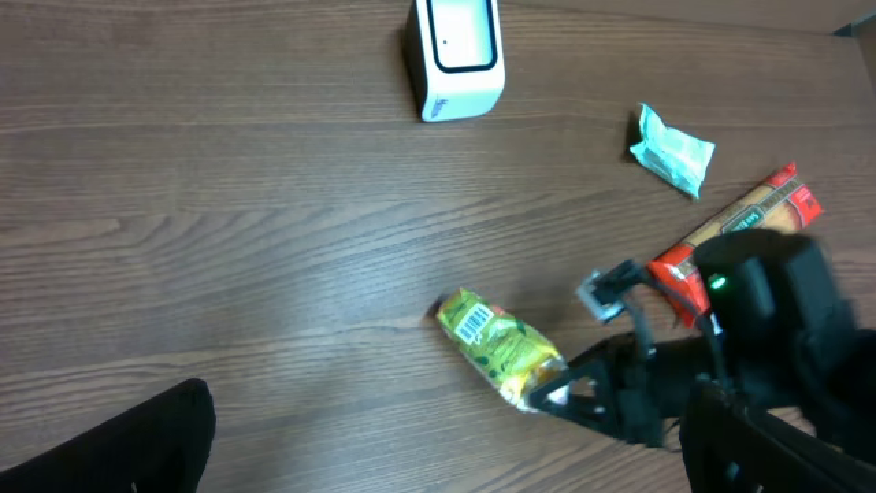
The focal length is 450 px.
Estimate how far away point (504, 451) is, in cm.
45.3
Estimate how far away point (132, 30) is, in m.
0.43
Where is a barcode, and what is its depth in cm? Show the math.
Pixel: (479, 315)
Opposite edges: (463, 339), (488, 308)
Apparent size = √((488 − 463)² + (339 − 308)²) = 40 px
True size ≈ 3.6 cm
Depth = focal length × true size ÷ apparent size = 450 × 3.6 ÷ 40 = 40.5 cm
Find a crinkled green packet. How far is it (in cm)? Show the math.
Pixel: (671, 152)
Opposite edges: (657, 174), (681, 133)
Apparent size = √((681 − 657)² + (174 − 133)²) = 48 px
True size ≈ 6.4 cm
Depth = focal length × true size ÷ apparent size = 450 × 6.4 ÷ 48 = 60.0 cm
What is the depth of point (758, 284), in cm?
27.6
